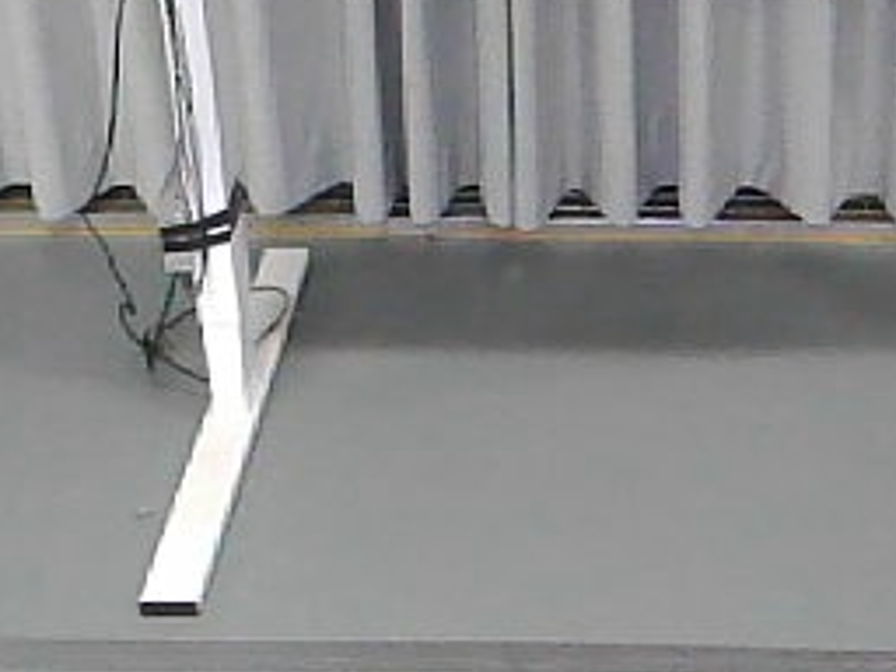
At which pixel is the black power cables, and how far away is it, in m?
(190, 204), 1.909 m
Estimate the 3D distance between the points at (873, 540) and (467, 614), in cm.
45.6
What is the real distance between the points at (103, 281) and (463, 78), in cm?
57.3
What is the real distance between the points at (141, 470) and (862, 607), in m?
0.87
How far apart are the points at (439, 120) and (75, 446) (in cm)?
63.9
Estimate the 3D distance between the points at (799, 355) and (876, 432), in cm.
18.9
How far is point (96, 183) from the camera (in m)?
2.43
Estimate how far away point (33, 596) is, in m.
1.85
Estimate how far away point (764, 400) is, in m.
2.18
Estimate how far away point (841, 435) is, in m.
2.10
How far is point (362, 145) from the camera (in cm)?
242.5
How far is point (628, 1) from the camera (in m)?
2.30
